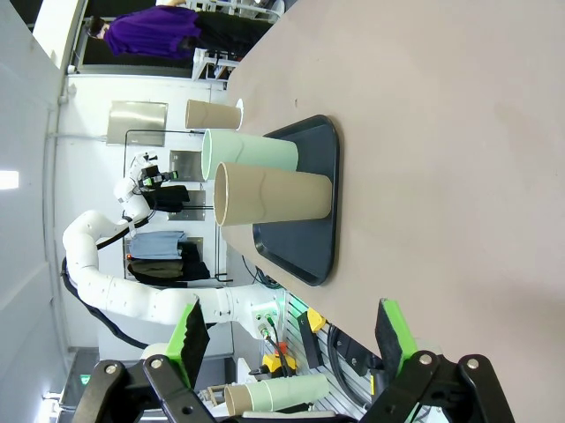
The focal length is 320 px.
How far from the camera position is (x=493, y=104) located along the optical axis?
0.718ft

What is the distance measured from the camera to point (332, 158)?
450mm

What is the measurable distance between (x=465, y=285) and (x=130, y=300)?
85.7cm

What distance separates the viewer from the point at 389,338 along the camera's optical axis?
0.11 meters

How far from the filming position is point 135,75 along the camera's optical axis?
146.45 inches

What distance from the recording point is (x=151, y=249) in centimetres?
383.8

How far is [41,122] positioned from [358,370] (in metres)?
4.16

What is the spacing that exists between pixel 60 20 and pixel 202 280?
4128 mm

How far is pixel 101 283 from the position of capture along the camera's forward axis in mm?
811

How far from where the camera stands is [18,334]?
7.270 ft

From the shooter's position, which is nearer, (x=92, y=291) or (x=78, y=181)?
(x=92, y=291)

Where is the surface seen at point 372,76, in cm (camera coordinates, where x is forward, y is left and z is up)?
(36.6, -10.9, 18.6)

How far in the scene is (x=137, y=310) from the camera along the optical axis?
33.10 inches

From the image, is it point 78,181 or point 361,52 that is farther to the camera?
point 78,181

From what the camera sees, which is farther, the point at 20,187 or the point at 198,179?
the point at 198,179

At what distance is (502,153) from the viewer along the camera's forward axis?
0.711 feet

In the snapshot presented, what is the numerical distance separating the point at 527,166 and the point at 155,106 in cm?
437.5

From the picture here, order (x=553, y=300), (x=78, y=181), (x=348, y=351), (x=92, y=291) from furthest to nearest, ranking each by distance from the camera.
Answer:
(x=78, y=181) > (x=92, y=291) > (x=348, y=351) > (x=553, y=300)

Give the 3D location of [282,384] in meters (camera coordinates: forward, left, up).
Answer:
(0.694, 0.008, -0.382)

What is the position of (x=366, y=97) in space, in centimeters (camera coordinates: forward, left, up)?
(37.9, -10.4, 16.1)

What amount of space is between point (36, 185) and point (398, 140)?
4.12m

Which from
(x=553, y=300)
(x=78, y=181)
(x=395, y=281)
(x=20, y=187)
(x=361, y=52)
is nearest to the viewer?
(x=553, y=300)

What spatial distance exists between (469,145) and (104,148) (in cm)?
436.2
